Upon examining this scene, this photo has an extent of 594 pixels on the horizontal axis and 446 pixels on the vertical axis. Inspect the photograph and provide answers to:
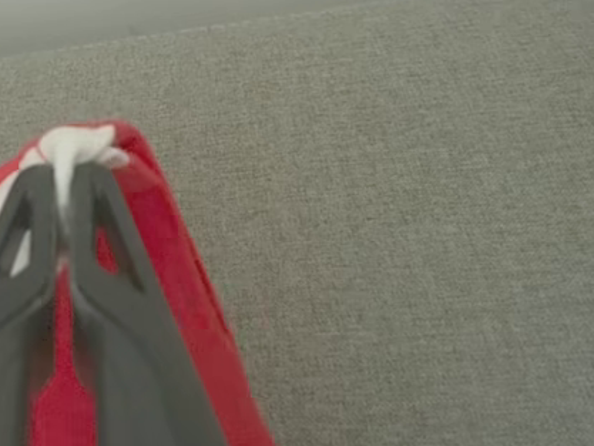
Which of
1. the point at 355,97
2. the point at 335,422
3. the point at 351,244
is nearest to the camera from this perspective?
the point at 335,422

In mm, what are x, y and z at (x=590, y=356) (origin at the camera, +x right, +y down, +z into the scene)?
(71, 32, 210)

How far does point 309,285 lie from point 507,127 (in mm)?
84

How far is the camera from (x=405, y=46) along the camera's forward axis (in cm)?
26.7

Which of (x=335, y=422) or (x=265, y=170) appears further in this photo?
(x=265, y=170)

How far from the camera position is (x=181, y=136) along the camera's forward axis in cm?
24.4

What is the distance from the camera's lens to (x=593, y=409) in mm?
204

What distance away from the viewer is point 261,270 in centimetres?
21.9

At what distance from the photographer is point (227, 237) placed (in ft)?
0.735

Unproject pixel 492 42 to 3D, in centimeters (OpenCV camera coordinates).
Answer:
(6.7, -6.4, 26.7)

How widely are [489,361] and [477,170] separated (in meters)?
0.060

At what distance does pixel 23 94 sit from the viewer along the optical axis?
0.838 feet

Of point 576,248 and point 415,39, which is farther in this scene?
point 415,39

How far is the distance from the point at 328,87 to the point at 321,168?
0.036 metres

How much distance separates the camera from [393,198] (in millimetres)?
232

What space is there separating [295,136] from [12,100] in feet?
0.357

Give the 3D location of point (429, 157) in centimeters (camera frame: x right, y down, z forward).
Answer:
(4.0, -2.1, 24.0)

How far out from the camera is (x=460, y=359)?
20.8 cm

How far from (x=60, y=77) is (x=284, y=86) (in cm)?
8.6

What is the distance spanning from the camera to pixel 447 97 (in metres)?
0.253

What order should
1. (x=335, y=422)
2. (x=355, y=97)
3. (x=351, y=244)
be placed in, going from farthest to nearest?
(x=355, y=97)
(x=351, y=244)
(x=335, y=422)

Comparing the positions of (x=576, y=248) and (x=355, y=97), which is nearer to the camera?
(x=576, y=248)
